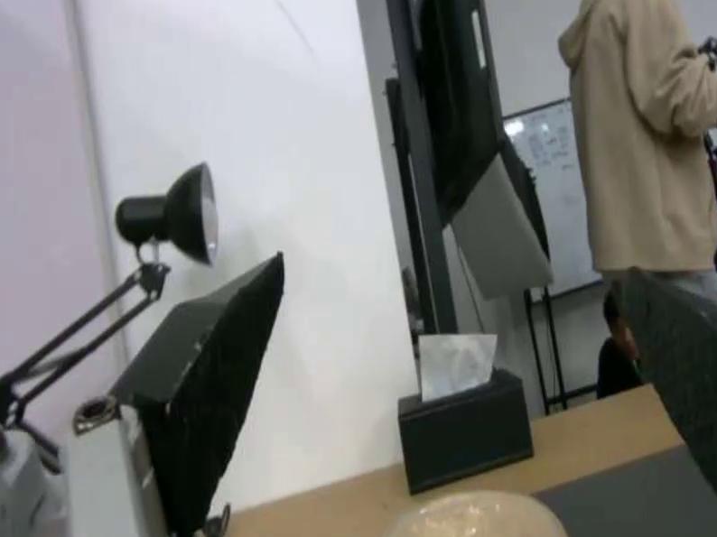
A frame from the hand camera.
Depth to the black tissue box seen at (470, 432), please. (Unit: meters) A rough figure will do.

I'd estimate 0.66 meters.

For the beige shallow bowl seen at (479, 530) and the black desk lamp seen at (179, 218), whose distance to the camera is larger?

I'd go with the black desk lamp.

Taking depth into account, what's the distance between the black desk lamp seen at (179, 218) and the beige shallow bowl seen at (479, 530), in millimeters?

My estimate is 546 millimeters.

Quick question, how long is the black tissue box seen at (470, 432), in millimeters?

194 millimeters or so.

